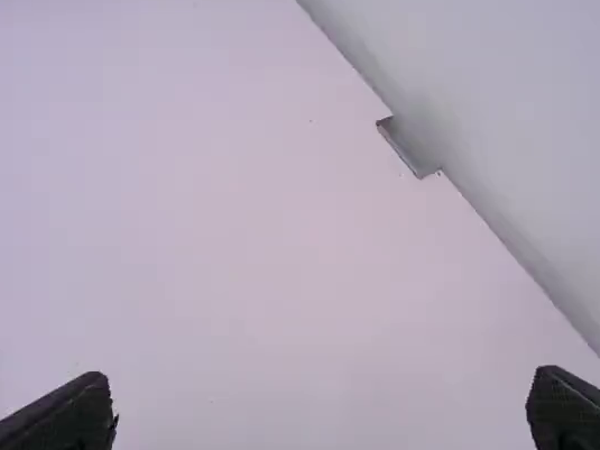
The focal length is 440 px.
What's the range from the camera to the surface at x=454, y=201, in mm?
Around 366 mm
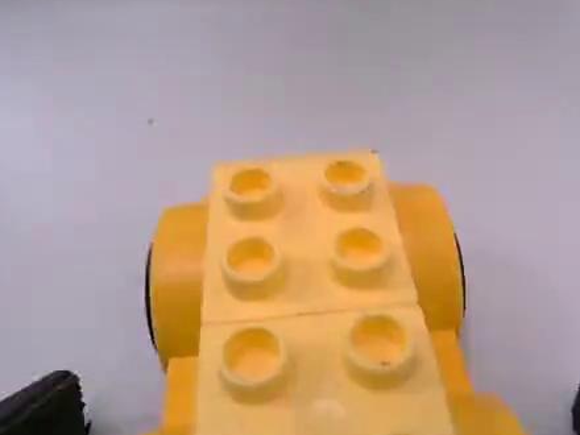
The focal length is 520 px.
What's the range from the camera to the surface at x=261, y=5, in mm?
Around 238 mm
